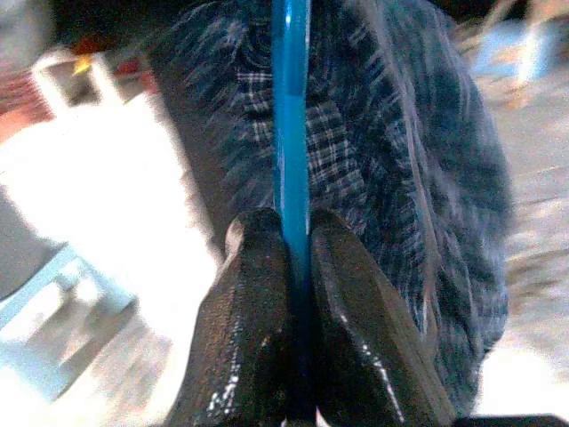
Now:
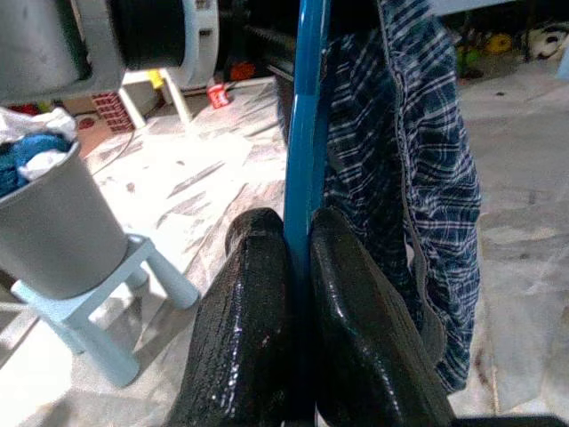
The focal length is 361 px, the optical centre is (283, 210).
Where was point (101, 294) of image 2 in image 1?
[21, 303]
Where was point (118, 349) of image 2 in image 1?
[45, 359]
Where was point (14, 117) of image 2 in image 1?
out of view
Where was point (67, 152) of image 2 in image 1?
out of view
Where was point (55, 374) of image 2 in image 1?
out of view
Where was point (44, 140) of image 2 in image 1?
out of view
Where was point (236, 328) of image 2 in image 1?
on the gripper
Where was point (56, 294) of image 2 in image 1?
out of view
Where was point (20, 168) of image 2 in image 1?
out of view
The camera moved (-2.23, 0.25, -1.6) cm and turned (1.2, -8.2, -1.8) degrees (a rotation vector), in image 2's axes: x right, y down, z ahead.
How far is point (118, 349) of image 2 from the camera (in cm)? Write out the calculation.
Match in image 1: (45, 359)
Lens distortion: small
Corrected for the turn = (45, 359) rotated by (-1.2, 8.2, 1.8) degrees = (107, 350)
Disparity in x = 107 − 118 = -11 px
Pixels from centre = 107 − 283 = -176 px
Depth = (focal length × move right − pixels from centre × move ahead) ÷ disparity = (361 × (-2.23) − (-176) × (-1.6)) ÷ (-11) = (-805.03 − 281.6) ÷ (-11) = -1086.63 ÷ (-11) = 98.8 cm
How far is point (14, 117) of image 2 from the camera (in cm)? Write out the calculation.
Match in image 1: out of view, so can't triangulate
Depth by eye ≈ 73.8 cm
